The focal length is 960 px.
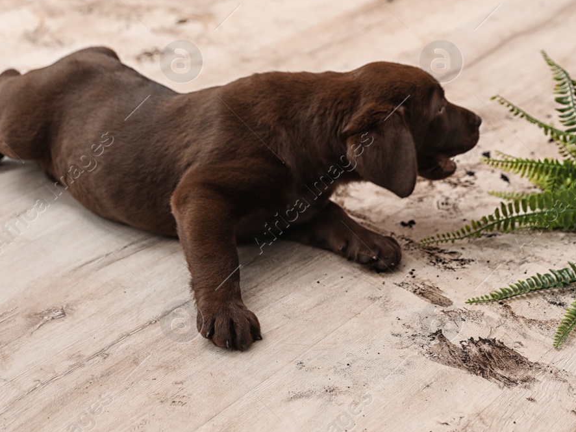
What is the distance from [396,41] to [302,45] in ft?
1.44

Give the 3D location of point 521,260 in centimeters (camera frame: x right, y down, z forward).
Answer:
(72, 14, 294)

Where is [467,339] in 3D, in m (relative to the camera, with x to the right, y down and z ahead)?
(0.49, 0.34, 2.59)

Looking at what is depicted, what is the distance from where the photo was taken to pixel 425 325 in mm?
2656

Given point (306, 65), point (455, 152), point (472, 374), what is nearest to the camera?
point (472, 374)

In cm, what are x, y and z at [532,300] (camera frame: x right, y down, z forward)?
(70, 24, 274)

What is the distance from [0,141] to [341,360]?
1.49 metres

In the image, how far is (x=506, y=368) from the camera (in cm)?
249

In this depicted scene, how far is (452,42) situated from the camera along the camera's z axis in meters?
4.42

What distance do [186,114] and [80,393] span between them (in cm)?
94

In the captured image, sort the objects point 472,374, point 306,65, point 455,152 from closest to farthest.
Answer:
point 472,374 → point 455,152 → point 306,65

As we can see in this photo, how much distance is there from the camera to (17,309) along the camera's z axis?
277 centimetres

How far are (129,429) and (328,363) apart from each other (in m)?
0.54

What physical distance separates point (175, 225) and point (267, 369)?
2.20ft

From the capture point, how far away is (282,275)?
9.56 ft

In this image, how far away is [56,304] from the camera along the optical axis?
278cm

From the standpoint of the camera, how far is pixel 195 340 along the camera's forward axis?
2.62 meters

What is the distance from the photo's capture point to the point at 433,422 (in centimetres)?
231

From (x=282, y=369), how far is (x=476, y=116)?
1073 mm

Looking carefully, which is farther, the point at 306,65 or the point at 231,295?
the point at 306,65

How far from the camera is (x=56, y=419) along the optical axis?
2.35 meters

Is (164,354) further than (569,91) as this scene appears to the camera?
No
